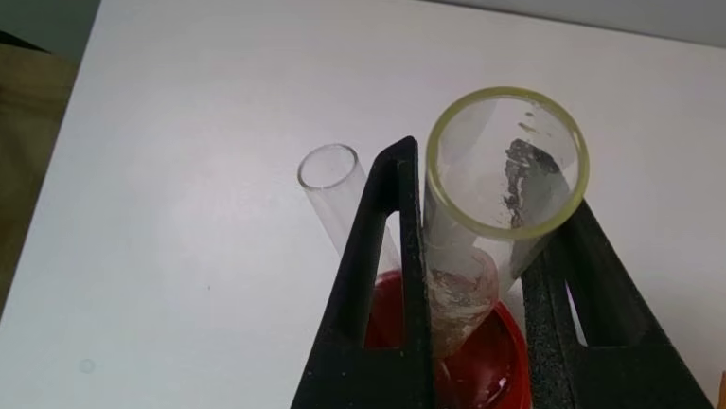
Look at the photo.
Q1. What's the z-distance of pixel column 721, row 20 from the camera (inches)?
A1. roughly 10.7 in

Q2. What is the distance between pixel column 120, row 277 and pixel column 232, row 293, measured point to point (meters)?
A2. roughly 0.071 m

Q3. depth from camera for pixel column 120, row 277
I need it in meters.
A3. roughly 0.369 m

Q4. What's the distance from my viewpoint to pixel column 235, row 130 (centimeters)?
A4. roughly 36.5 cm

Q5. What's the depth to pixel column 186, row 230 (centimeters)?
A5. roughly 36.3 cm

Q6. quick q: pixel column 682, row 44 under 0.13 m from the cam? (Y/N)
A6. N

